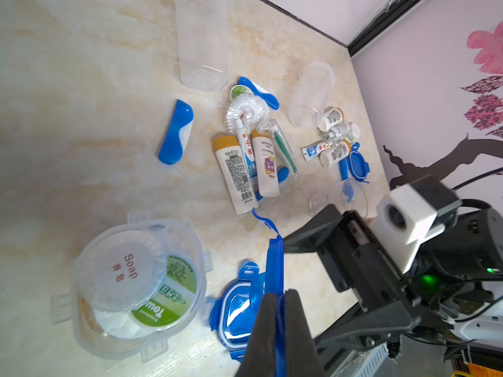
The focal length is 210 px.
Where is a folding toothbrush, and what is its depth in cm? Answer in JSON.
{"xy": [176, 133], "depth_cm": 31.1}
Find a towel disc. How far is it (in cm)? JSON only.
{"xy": [169, 299], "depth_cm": 14.4}
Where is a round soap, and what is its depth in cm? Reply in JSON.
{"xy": [123, 269], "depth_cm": 12.9}
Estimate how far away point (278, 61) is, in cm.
51.6
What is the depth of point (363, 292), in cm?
22.6
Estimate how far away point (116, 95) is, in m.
0.28
